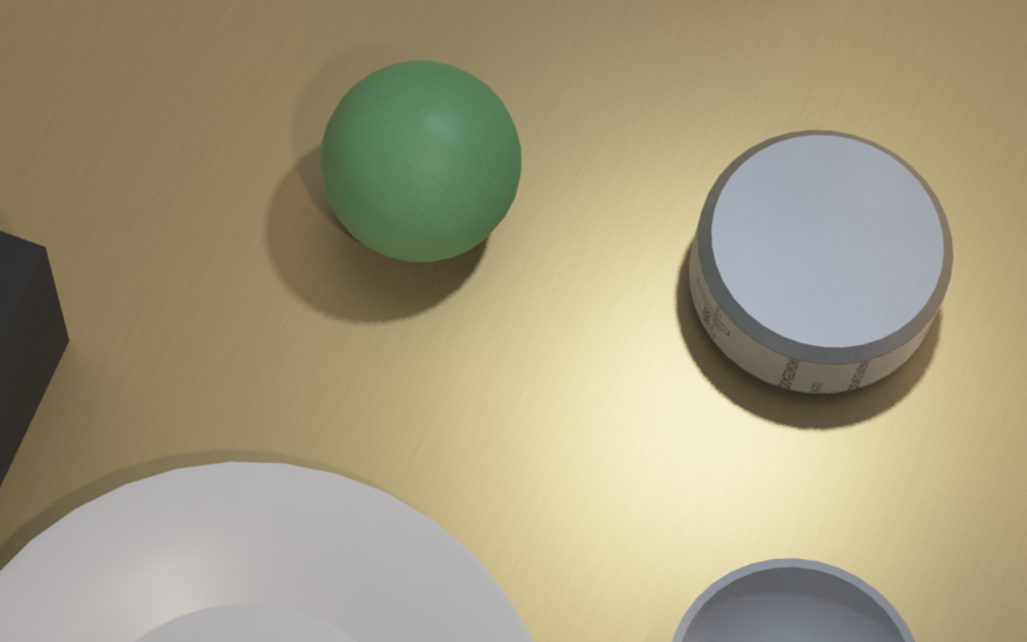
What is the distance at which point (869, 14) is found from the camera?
0.966 meters

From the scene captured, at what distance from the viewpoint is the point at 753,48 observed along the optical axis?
0.958 metres

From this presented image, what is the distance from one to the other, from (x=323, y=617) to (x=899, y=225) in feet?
0.750

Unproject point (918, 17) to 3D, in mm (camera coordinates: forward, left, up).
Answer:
(967, -145, 108)

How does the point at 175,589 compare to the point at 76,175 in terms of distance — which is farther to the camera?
the point at 76,175

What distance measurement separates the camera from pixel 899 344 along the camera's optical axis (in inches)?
34.72

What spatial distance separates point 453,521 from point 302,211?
0.122 m

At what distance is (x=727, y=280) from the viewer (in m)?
0.884

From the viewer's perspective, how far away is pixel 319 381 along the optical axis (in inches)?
35.43

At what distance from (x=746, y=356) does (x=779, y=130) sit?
9.5cm

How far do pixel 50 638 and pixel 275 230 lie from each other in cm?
16.2

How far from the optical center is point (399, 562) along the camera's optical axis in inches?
33.93

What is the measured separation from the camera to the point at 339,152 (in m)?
0.875

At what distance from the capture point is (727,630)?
86.7 centimetres

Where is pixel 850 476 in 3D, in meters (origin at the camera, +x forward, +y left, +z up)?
(0.897, -0.112, -0.051)

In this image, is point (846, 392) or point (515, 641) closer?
point (515, 641)

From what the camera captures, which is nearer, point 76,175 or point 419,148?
point 419,148

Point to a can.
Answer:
[820,261]
